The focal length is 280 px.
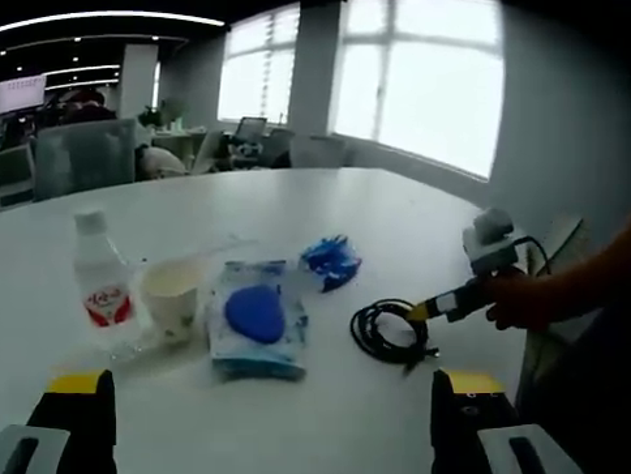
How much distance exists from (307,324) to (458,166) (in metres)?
2.31

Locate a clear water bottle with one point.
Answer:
[102,286]

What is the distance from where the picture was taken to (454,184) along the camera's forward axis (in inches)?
84.67

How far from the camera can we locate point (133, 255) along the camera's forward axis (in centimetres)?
43.8

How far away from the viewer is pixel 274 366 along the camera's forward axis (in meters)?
0.28

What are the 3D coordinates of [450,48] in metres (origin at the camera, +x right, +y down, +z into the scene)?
(1.272, -1.694, 1.866)

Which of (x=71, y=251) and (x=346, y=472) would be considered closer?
(x=346, y=472)

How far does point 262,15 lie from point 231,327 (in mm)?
4615

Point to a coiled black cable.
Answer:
[385, 333]

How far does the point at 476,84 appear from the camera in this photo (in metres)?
1.82

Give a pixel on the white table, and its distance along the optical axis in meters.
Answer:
(339, 206), 0.814 meters

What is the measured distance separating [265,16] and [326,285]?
4.46 meters

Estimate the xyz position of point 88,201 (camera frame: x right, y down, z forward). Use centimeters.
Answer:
(-71.4, -11.8, 65.3)

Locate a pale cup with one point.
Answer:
(172,294)

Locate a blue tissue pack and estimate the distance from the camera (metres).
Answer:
[333,259], 0.516 metres

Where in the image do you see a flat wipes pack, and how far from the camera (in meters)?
[257,357], 0.285 meters

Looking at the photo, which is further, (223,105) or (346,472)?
(223,105)

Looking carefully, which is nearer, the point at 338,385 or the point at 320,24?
the point at 338,385

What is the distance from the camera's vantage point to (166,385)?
235 mm

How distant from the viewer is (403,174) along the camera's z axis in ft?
8.10

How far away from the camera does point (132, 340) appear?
241mm

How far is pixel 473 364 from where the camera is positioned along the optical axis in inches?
12.71

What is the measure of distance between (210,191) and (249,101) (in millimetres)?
3613
